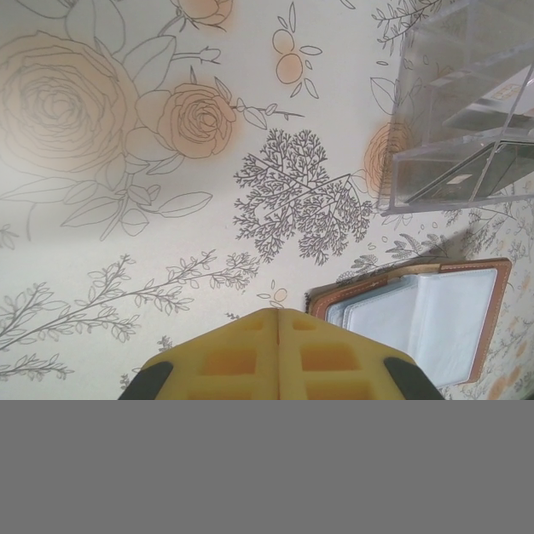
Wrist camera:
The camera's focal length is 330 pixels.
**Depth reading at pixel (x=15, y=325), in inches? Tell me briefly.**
About 4.2 in.

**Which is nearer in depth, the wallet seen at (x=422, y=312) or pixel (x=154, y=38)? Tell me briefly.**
pixel (x=154, y=38)

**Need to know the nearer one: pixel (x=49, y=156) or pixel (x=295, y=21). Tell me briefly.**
Looks like pixel (x=49, y=156).

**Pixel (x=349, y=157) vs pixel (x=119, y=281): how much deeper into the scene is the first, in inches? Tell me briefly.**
Close to 1.6 in.

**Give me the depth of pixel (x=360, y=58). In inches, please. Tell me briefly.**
5.8 in from the camera.

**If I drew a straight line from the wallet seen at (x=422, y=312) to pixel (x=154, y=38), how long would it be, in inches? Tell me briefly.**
That's roughly 8.3 in.

